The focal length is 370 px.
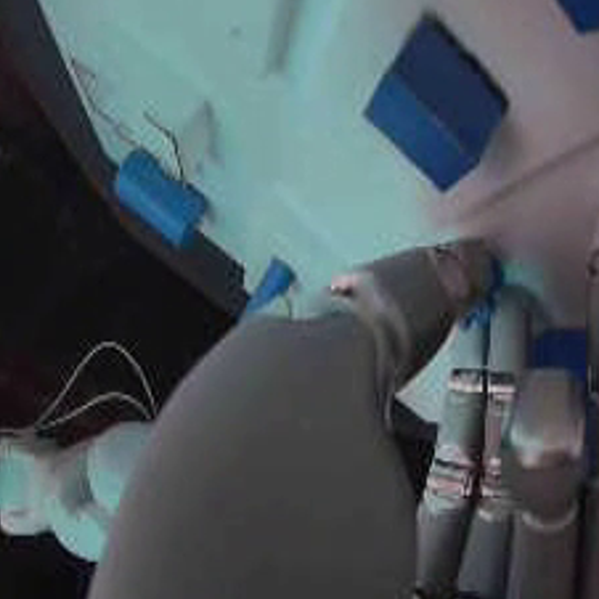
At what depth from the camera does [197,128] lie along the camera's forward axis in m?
0.15

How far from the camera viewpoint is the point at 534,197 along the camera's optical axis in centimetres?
7.7

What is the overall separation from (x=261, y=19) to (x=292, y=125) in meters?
0.04

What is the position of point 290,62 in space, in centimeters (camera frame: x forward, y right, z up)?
(10.0, -0.5, 5.5)

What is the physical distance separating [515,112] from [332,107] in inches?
2.15

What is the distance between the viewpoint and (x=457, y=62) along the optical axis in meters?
0.06

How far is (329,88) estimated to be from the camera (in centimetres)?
9.8

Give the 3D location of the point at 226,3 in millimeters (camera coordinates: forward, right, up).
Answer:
(92, -23, 66)

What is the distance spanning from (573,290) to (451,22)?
0.07 m

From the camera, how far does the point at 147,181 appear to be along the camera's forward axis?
0.751ft

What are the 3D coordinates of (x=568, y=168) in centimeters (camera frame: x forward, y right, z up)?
(6.4, 5.7, 2.6)

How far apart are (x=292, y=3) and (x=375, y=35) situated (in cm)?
2.3

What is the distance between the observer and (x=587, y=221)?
0.07 m

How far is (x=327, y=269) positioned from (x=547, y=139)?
14.0cm

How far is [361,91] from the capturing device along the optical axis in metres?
0.09

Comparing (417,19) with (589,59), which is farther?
(417,19)

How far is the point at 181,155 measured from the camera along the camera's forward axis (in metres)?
0.16

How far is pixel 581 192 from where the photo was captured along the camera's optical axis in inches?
2.58

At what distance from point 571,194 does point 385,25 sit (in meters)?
0.05
